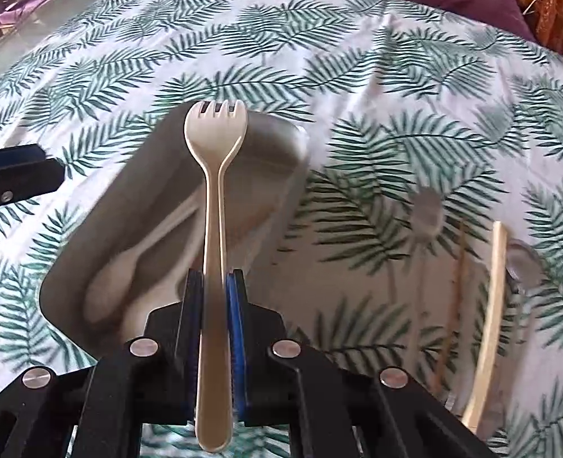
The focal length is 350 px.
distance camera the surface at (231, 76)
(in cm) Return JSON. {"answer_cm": 37.0}
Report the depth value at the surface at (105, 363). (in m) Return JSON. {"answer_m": 0.070}
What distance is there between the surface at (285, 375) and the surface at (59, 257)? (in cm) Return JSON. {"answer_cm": 19.2}
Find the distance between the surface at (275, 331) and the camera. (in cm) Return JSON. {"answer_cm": 9.5}
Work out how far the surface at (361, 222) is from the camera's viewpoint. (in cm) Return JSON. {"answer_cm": 27.1}
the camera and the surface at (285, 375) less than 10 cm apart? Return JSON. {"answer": true}
